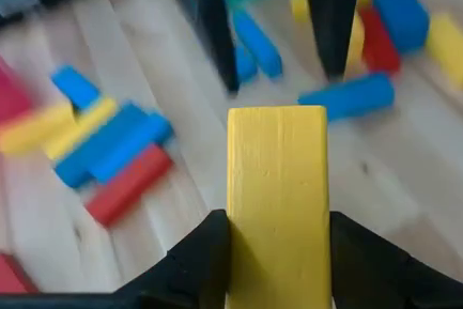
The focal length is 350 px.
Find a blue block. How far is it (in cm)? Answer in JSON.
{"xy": [361, 95], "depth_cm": 28.1}
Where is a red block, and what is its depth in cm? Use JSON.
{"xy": [119, 195], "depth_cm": 27.2}
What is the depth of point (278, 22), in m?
0.36
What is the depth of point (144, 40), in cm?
38.3
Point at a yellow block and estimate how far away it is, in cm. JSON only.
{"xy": [278, 199], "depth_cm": 9.7}
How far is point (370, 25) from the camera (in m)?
0.32
